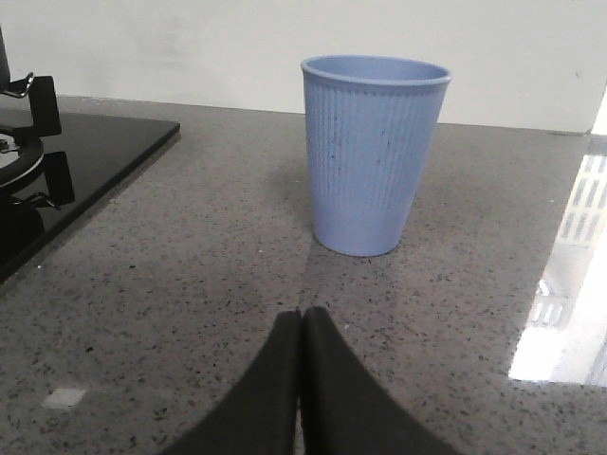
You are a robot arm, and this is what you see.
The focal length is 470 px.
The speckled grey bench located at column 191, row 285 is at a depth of 24.9 centimeters.
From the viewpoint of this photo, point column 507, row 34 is 51.5 centimeters away.
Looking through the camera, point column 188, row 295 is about 24.2 centimeters away.
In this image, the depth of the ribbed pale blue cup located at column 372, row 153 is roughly 24.1 centimeters.
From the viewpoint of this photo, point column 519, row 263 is 29.0 centimeters away.
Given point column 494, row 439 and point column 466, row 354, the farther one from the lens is point column 466, row 354.
